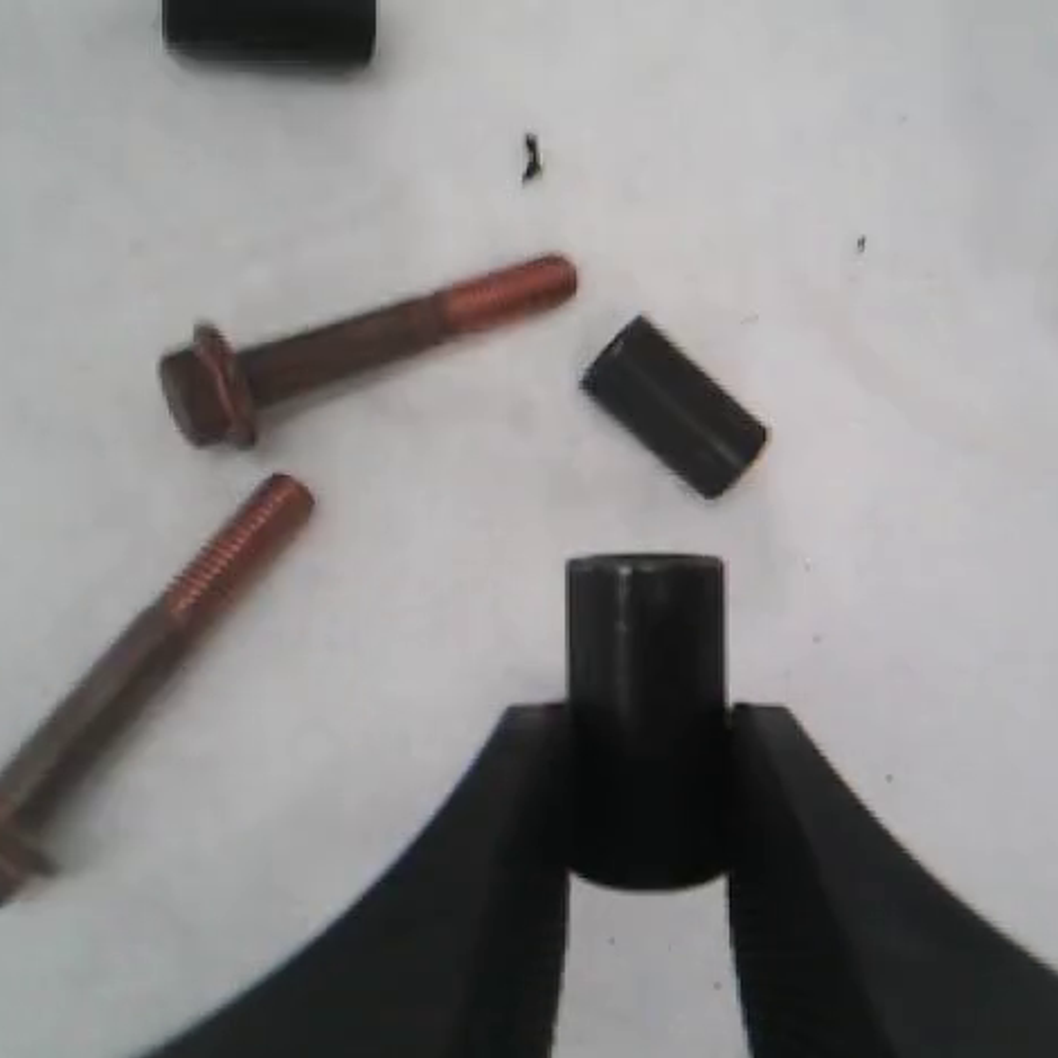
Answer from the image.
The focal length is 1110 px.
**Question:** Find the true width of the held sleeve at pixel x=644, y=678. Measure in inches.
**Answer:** 0.6

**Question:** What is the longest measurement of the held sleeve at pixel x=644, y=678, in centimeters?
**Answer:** 3.2

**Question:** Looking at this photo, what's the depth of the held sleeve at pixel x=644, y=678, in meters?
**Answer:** 0.106

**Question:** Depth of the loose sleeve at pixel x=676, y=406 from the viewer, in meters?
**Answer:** 0.213

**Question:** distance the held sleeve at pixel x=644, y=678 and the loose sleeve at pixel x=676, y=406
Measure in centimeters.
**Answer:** 11.3

